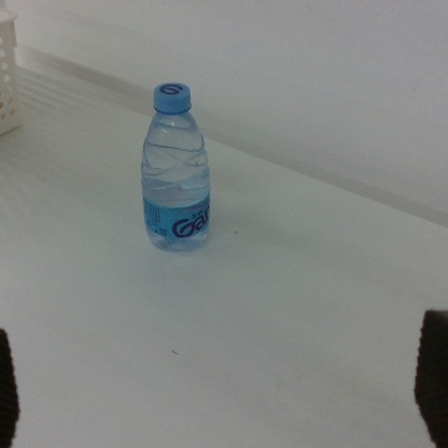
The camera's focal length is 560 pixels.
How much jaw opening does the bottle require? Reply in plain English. That'd be about 0.063 metres.
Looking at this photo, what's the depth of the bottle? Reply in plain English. The depth is 0.511 metres.
